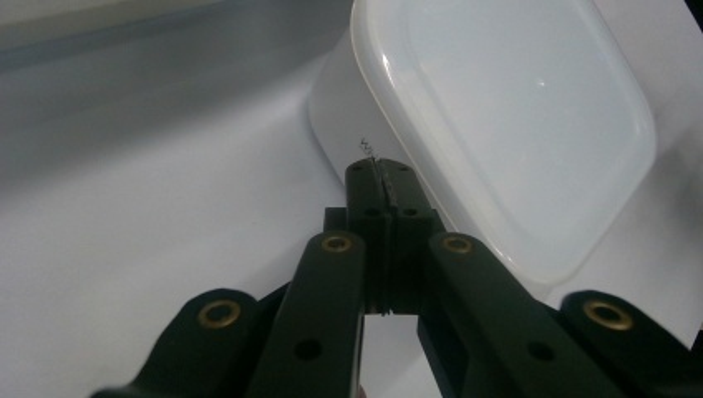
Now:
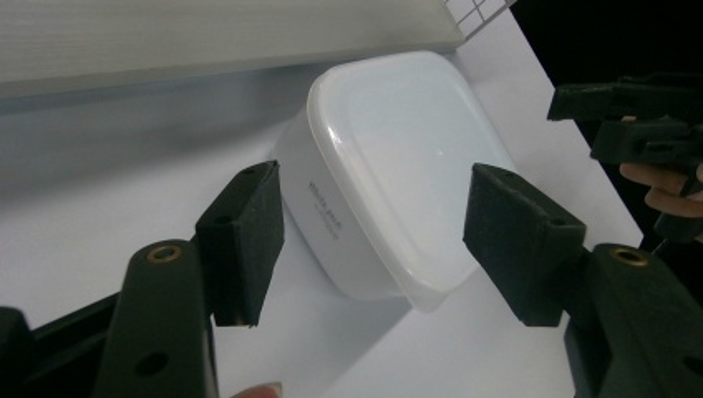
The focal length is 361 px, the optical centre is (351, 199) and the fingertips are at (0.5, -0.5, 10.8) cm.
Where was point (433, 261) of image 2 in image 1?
[535, 240]
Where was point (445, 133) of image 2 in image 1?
[546, 54]
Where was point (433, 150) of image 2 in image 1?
[532, 78]
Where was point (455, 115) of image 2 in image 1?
[559, 26]
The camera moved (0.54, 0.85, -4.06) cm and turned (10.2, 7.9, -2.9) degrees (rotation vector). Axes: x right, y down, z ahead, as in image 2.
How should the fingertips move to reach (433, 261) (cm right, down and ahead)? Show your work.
Match in image 1: (535, 240)
Lens distortion: small
Without the rotation = (535, 240) rotated by (-10.2, -7.9, 2.9) degrees = (478, 311)
Disparity in y = 311 - 261 = 50 px
Pixels from centre = 311 - 199 = 112 px
Depth = (focal length * move down - pixels from centre * move ahead) / disparity = (361 * 0.85 - 112 * (-4.06)) / 50 = (306.85 - (-454.72)) / 50 = 761.57 / 50 = 15.2 cm
Right of the camera = (x - centre x) * depth / focal length = (433 - 351) * 15.2 / 361 = 3.5 cm
Down from the camera = (y - centre y) * depth / focal length = (261 - 199) * 15.2 / 361 = 2.6 cm
Offset = (right, down, depth) - fingertips = (3.5, 2.6, 15.2) - (0.5, -0.5, 10.8) = (3.0, 3.1, 4.4) cm
Between the fingers? no
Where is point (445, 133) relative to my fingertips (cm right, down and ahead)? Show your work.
Match in image 1: (546, 54)
Lens distortion: small
Without the rotation = (546, 54) rotated by (-10.2, -7.9, 2.9) degrees = (483, 138)
Disparity in x = 483 - 445 = 38 px
Pixels from centre = 483 - 351 = 132 px
Depth = (focal length * move right - pixels from centre * move ahead) / disparity = (361 * 0.54 - 132 * (-4.06)) / 38 = (194.94 - (-535.92)) / 38 = 730.86 / 38 = 19.2 cm
Right of the camera = (x - centre x) * depth / focal length = (445 - 351) * 19.2 / 361 = 5.0 cm
Down from the camera = (y - centre y) * depth / focal length = (133 - 199) * 19.2 / 361 = -3.5 cm
Offset = (right, down, depth) - fingertips = (5.0, -3.5, 19.2) - (0.5, -0.5, 10.8) = (4.5, -3.0, 8.4) cm
Between the fingers? no
